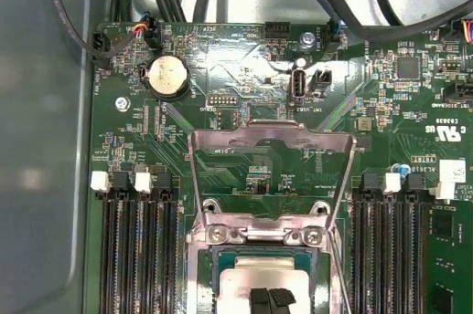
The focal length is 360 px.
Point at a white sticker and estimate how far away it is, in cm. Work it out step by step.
Position in the image: (453, 169)
Endpoints: (439, 171), (465, 171)
Span in the image = 465 - 439 = 26 px
Real span: about 1.3 cm
Depth = focal length * real span / span in the image = 360 * 1.3 / 26 = 18.0 cm
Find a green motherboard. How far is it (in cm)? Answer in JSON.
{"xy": [435, 214], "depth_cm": 16.8}
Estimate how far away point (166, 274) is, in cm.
17.9
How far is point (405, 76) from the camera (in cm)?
18.5
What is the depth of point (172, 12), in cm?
20.1
